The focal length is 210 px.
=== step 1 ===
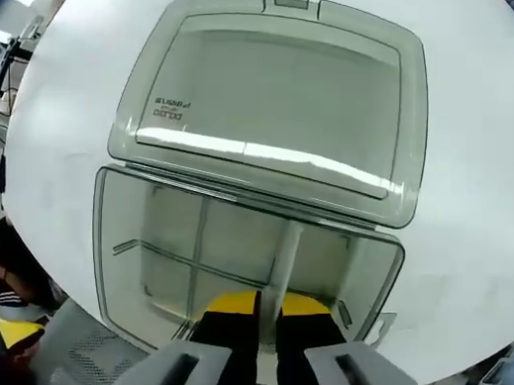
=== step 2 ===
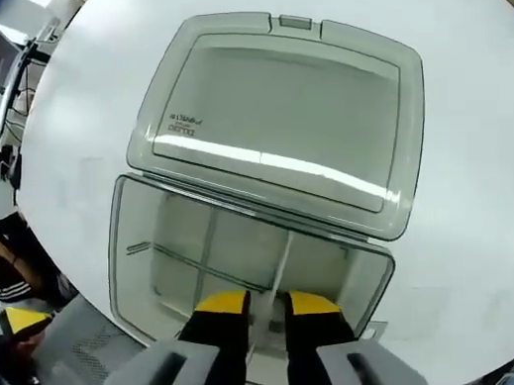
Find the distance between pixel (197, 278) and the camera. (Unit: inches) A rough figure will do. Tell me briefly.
6 in from the camera.
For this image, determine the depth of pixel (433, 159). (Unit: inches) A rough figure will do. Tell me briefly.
I'd say 4 in.
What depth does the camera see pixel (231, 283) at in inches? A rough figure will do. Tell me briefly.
Its depth is about 6 in.
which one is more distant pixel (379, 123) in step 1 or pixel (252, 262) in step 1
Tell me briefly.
Pixel (252, 262) in step 1, by depth.
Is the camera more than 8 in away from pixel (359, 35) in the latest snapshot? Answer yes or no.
No
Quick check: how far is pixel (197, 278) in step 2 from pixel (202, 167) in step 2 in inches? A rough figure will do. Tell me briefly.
Somewhere around 3 in.
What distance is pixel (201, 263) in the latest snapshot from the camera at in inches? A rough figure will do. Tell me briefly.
6 in or so.
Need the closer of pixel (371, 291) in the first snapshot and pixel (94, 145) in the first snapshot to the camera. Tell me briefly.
I'd say pixel (371, 291) in the first snapshot.
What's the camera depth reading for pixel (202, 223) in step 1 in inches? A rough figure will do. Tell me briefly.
5 in, roughly.
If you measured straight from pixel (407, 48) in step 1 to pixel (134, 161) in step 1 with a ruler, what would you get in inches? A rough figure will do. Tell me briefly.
About 7 in.
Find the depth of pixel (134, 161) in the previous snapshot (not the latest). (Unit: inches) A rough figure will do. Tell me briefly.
It's 4 in away.
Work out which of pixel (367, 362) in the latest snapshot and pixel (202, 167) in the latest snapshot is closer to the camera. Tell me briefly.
Pixel (367, 362) in the latest snapshot is the nearer one.
